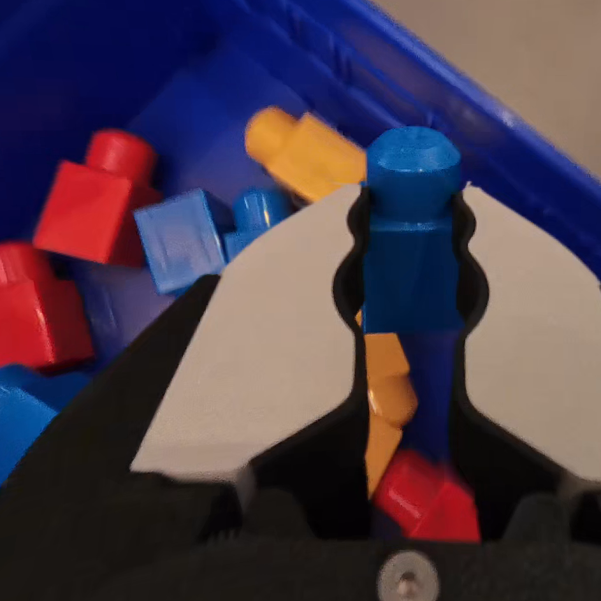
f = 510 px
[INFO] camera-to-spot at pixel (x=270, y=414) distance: 7 cm
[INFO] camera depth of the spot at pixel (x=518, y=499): 7 cm
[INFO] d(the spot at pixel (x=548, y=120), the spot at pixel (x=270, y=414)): 24 cm
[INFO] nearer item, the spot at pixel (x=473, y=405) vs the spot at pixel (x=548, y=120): the spot at pixel (x=473, y=405)
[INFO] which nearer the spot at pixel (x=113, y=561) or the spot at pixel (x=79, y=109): the spot at pixel (x=113, y=561)
